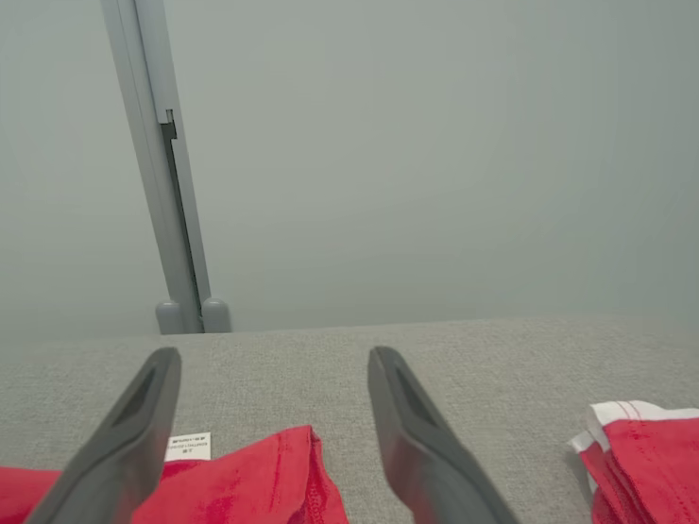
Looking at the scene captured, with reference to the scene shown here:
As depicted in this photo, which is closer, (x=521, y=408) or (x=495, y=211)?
(x=521, y=408)

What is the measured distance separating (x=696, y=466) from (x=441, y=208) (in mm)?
467

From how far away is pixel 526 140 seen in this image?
62.1 cm

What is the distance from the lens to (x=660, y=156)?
2.104 ft

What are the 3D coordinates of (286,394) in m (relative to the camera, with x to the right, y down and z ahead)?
(-0.039, 0.083, 0.283)

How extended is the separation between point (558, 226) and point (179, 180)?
1.631 feet

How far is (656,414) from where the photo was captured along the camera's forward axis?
0.729ft

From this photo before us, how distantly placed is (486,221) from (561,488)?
46.1 cm

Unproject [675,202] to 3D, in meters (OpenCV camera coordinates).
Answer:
(0.403, -0.071, 0.665)

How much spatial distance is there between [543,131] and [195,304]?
50.5 centimetres

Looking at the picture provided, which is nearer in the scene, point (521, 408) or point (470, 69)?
point (521, 408)

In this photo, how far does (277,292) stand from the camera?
665 millimetres

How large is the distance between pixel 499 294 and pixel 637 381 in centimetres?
39.1

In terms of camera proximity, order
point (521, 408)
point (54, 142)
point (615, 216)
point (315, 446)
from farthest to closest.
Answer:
point (615, 216)
point (54, 142)
point (521, 408)
point (315, 446)

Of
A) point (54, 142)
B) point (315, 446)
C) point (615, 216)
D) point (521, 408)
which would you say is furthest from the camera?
point (615, 216)

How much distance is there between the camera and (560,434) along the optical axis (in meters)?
0.260

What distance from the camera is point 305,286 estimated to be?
0.666 meters

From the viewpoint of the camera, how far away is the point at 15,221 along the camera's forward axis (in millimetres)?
586

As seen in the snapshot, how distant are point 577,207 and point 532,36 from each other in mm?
214

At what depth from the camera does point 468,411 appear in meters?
0.274

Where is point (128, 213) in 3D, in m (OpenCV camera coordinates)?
(-0.298, -0.068, 0.602)

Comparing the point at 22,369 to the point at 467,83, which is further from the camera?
the point at 467,83

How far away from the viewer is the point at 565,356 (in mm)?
335
